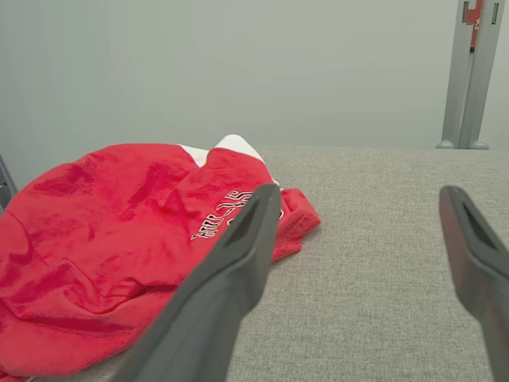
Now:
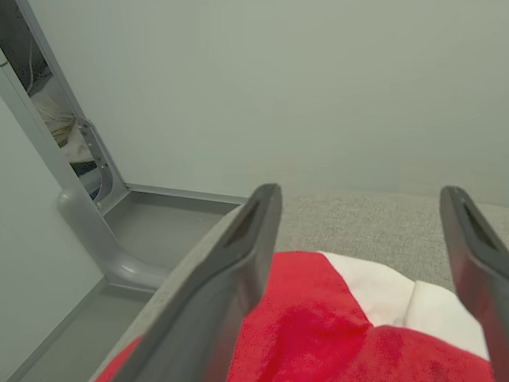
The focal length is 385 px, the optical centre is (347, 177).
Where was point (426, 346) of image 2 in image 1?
[222, 154]
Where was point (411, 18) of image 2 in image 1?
[264, 45]
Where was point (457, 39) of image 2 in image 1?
[297, 59]
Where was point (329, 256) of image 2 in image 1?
[182, 145]
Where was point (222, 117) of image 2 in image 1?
[121, 131]
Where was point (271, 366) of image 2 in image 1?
[143, 190]
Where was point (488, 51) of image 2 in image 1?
[320, 67]
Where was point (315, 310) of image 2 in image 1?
[171, 166]
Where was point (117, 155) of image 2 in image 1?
[18, 177]
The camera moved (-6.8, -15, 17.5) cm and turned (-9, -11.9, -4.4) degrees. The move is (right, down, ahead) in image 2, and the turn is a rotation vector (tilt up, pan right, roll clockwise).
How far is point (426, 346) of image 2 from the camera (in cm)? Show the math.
Same point in image 1: (222, 154)
Lens distortion: small
With the camera's turn undone = (222, 154) rotated by (9, 11.9, 4.4) degrees = (309, 88)
Parallax in y = 88 - 346 = -258 px
Pixels from centre = 88 - 177 = -89 px
Depth = (focal length * move down - pixels from centre * move ahead) / parallax = (385 * (-15) - (-89) * 17.5) / (-258) = (-5775 - (-1557.5)) / (-258) = -4217.5 / (-258) = 16.3 cm
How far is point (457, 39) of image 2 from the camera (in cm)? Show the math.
Same point in image 1: (297, 59)
Lens distortion: small
With the camera's turn undone = (297, 59) rotated by (9, 11.9, 4.4) degrees = (389, -11)
Parallax in x = 389 - 457 = -68 px
Pixels from centre = 389 - 347 = 42 px
Depth = (focal length * move right - pixels from centre * move ahead) / parallax = (385 * (-6.8) - 42 * 17.5) / (-68) = (-2618 - 735) / (-68) = -3353 / (-68) = 49.3 cm
